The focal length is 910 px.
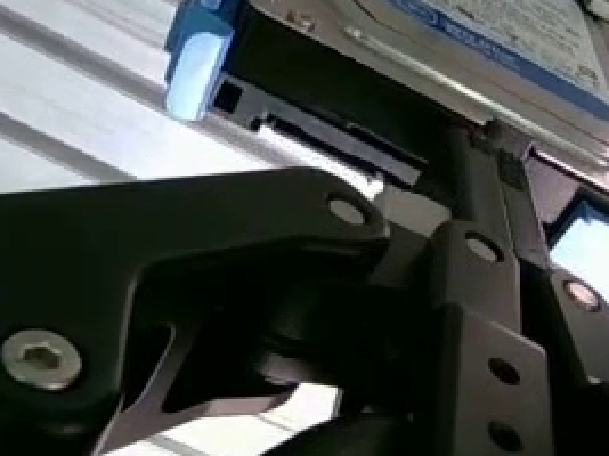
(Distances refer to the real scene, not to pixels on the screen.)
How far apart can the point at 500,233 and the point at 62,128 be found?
252 mm

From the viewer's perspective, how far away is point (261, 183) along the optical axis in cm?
11.4

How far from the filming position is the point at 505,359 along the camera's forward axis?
0.094m

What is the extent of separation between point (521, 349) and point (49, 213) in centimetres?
5.1

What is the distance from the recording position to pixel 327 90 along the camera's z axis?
0.520 feet

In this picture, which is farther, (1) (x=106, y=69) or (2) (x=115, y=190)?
(1) (x=106, y=69)

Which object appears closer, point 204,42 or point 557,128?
point 204,42

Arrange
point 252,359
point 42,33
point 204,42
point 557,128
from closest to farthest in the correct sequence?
1. point 252,359
2. point 204,42
3. point 557,128
4. point 42,33

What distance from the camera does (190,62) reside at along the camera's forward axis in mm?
148

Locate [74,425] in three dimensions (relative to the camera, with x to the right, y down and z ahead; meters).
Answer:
(-0.018, 0.016, 0.074)

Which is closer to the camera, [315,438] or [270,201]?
[315,438]

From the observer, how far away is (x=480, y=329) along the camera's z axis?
97 millimetres

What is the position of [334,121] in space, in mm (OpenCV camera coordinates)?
(6, -19, 162)

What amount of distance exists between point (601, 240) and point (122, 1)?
21.2 cm

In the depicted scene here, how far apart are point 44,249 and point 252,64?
0.076m

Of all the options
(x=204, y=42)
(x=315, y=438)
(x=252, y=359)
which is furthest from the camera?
(x=204, y=42)

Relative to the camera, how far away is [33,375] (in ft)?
0.245

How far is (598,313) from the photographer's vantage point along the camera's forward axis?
0.121 m

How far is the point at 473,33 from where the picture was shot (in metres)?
0.187

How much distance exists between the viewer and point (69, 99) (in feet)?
1.119

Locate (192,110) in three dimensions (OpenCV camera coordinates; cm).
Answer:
(-1.8, -1.9, 15.2)

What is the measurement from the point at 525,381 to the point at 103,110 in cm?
27.3
